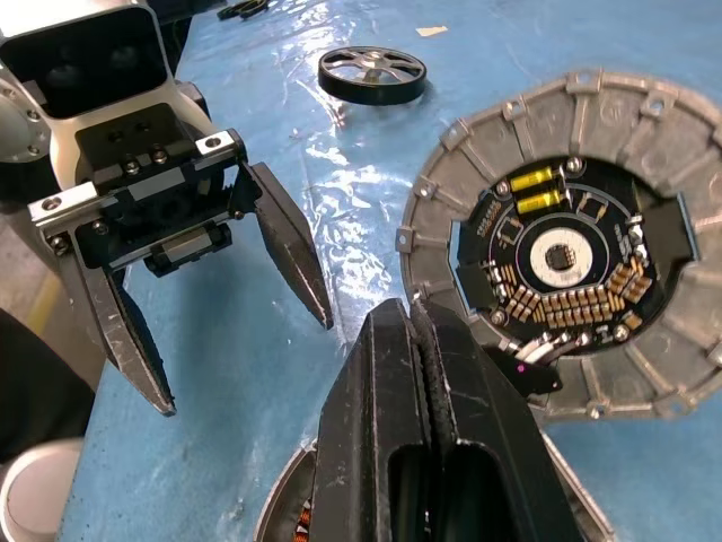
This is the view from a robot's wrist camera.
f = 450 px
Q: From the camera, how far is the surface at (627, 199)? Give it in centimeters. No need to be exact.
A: 11 centimeters
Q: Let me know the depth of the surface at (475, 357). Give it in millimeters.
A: 73 millimeters
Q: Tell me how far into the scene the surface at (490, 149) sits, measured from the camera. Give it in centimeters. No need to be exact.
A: 12 centimeters
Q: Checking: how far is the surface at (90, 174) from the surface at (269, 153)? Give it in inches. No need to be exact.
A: 7 inches
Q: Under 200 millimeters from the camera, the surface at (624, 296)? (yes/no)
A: Yes
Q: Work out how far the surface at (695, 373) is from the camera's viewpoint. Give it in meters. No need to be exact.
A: 0.10 meters
